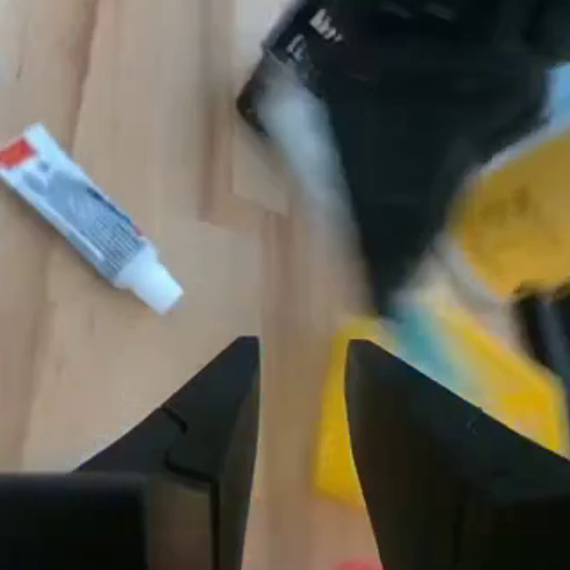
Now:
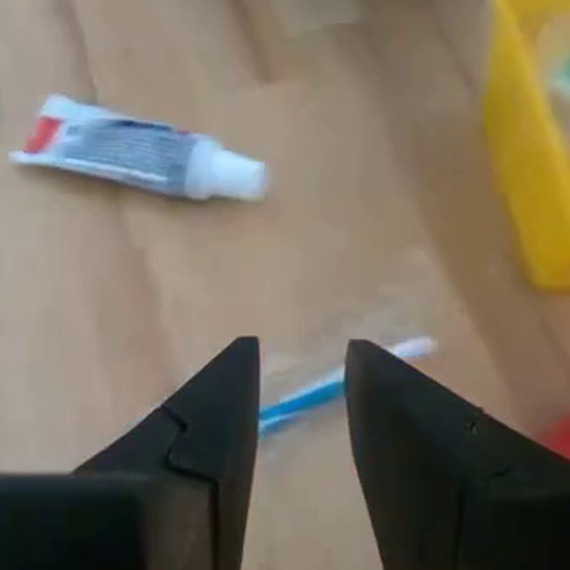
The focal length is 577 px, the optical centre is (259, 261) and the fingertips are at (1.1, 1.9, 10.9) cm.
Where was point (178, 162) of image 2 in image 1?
[121, 251]
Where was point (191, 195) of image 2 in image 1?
[115, 282]
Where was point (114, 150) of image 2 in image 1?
[72, 207]
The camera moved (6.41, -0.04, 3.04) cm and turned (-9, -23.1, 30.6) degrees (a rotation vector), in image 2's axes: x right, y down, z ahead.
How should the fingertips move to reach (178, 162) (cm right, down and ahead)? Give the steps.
In image 1: (121, 251)
Lens distortion: small
Corrected for the turn = (121, 251) rotated by (9, 23.1, -30.6) degrees = (336, 174)
Parallax in x = 336 − 178 = 158 px
Pixels from centre = 336 − 259 = 77 px
Depth = (focal length × move right − pixels from centre × move ahead) ÷ parallax = (577 × 6.41 − 77 × 3.04) ÷ 158 = (3698.57 − 234.08) ÷ 158 = 3464.49 ÷ 158 = 21.9 cm
Right of the camera = (x − centre x) × depth ÷ focal length = (178 − 259) × 21.9 ÷ 577 = -3.1 cm
Down from the camera = (y − centre y) × depth ÷ focal length = (162 − 261) × 21.9 ÷ 577 = -3.8 cm
From the fingertips = (right, down, depth) − fingertips = (-3.1, -3.8, 21.9) − (1.1, 1.9, 10.9) = (-4.2, -5.7, 11.0) cm
Between the fingers? no
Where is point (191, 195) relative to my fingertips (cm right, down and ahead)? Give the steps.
In image 1: (115, 282)
Lens distortion: small
Corrected for the turn = (115, 282) rotated by (9, 23.1, -30.6) degrees = (347, 203)
Parallax in x = 347 − 191 = 156 px
Pixels from centre = 347 − 259 = 88 px
Depth = (focal length × move right − pixels from centre × move ahead) ÷ parallax = (577 × 6.41 − 88 × 3.04) ÷ 156 = (3698.57 − 267.52) ÷ 156 = 3431.05 ÷ 156 = 22.0 cm
Right of the camera = (x − centre x) × depth ÷ focal length = (191 − 259) × 22.0 ÷ 577 = -2.6 cm
Down from the camera = (y − centre y) × depth ÷ focal length = (195 − 261) × 22.0 ÷ 577 = -2.5 cm
From the fingertips = (right, down, depth) − fingertips = (-2.6, -2.5, 22.0) − (1.1, 1.9, 10.9) = (-3.7, -4.4, 11.1) cm
Between the fingers? no
